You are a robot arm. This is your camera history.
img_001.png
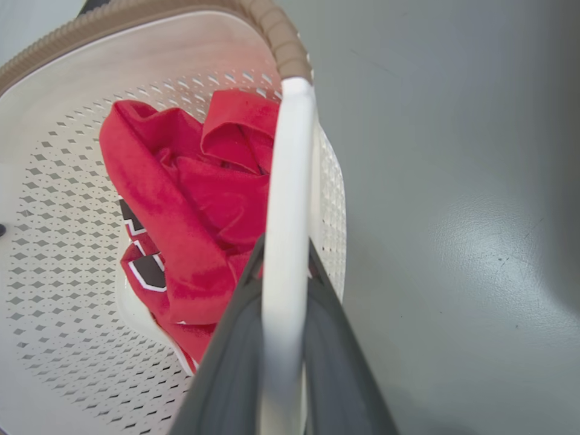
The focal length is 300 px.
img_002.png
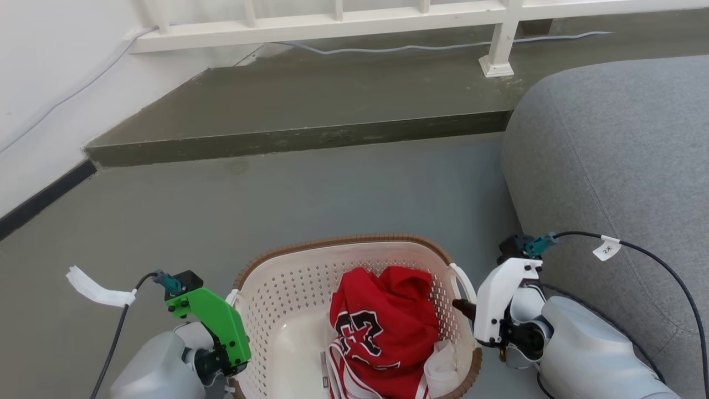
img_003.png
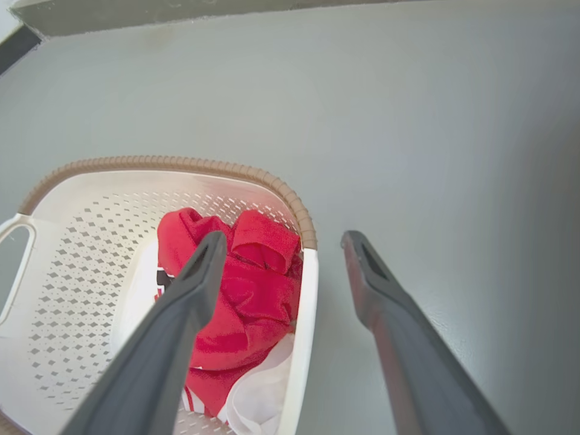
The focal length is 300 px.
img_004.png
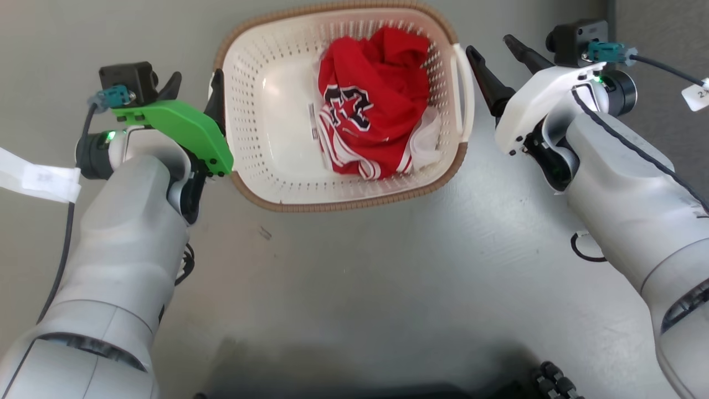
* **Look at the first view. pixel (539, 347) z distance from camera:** 19.4 centimeters.
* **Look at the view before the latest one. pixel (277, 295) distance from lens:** 26.2 centimeters.
